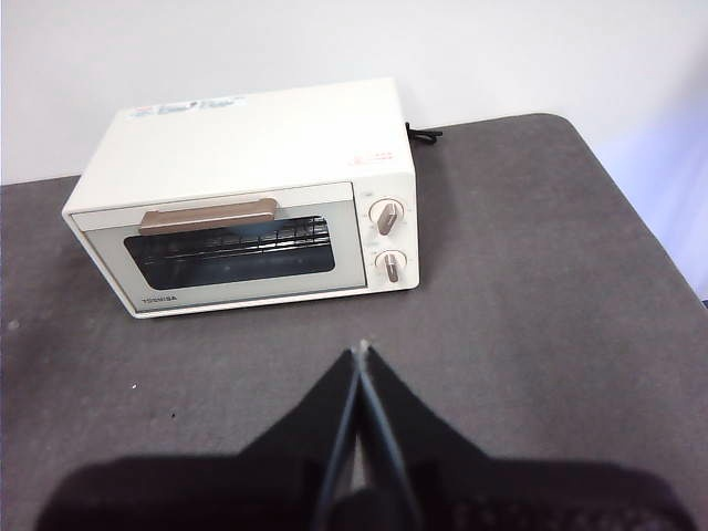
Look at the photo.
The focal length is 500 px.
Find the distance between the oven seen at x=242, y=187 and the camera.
Approximately 49.9 cm.
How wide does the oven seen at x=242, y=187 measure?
Approximately 35.6 cm.
